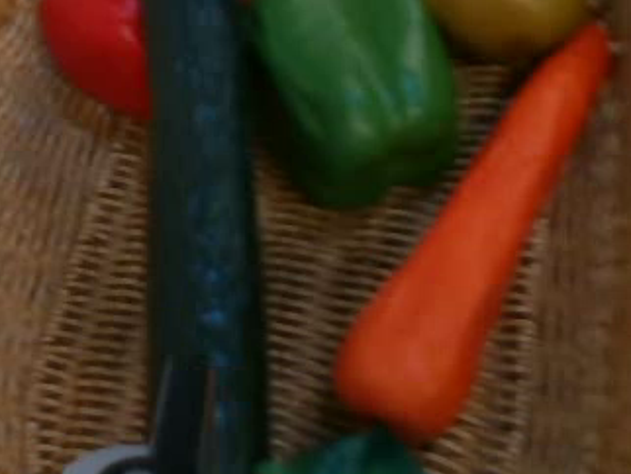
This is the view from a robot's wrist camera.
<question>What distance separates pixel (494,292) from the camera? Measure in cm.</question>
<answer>39 centimetres</answer>
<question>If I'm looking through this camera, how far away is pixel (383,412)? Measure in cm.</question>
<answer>36 centimetres</answer>
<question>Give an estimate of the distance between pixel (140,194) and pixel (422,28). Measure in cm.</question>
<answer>13 centimetres</answer>
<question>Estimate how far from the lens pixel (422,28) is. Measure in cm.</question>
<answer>40 centimetres</answer>
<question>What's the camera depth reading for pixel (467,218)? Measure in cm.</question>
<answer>39 centimetres</answer>
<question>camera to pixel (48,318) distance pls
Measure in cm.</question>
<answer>43 centimetres</answer>
